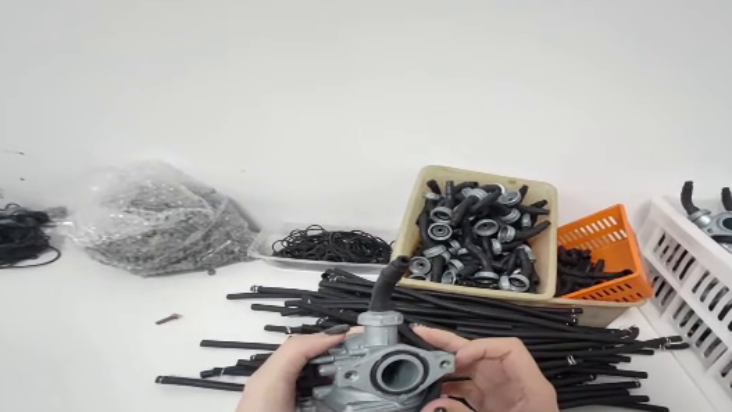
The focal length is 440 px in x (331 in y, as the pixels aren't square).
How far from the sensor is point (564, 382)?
0.313 meters

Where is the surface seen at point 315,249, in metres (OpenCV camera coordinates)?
(-0.054, 0.065, 0.510)

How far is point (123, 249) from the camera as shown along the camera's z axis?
17.39 inches

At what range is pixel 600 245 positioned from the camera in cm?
46.4

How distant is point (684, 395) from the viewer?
295 millimetres

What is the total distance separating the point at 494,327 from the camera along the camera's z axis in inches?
13.33

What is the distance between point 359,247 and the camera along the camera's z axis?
0.512 metres

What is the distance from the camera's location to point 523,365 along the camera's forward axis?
213 mm

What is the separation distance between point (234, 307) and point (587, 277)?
14.03 inches

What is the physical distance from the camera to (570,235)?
48.0cm

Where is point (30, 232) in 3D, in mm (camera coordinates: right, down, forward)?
(-337, 44, 537)

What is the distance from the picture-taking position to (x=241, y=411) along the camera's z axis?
0.204 m

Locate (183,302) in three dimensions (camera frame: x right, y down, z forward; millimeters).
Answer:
(-168, 121, 438)

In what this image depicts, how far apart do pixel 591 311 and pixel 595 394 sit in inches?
4.24
